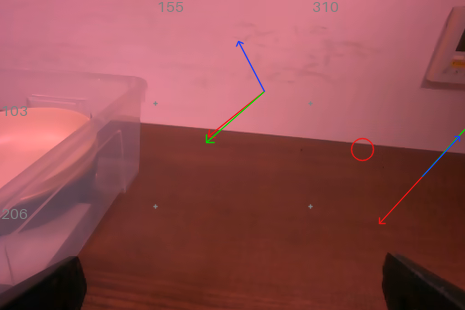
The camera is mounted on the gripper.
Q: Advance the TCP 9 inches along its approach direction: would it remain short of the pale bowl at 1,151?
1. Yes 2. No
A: 1.
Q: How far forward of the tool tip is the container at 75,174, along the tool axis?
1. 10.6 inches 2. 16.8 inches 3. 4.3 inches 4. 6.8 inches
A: 4.
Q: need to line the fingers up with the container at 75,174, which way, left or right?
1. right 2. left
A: 2.
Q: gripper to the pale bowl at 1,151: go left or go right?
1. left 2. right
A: 1.
